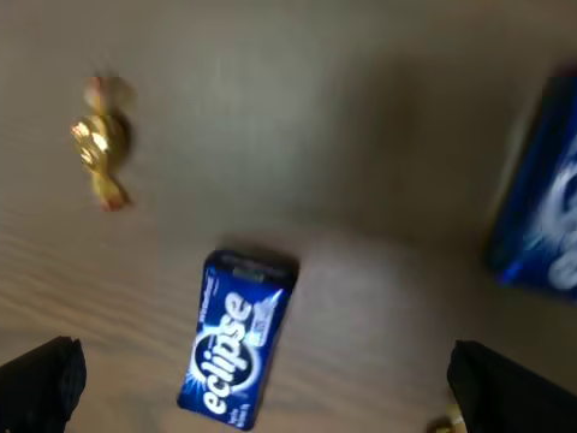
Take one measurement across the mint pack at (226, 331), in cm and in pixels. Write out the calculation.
True size ≈ 3.5 cm
Edge pixels: (198, 323), (275, 346)
Size in the image = sqrt((275 - 198)^2 + (346 - 323)^2) = 80 px
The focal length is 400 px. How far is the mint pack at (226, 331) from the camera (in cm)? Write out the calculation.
Depth = focal length * true size / size in the image = 400 * 3.5 / 80 = 17.5 cm
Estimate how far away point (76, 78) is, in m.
0.176
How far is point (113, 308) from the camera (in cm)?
20.2
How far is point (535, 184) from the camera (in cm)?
13.8
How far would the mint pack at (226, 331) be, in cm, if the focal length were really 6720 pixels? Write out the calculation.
Depth = focal length * true size / size in the image = 6720 * 3.5 / 80 = 294.0 cm
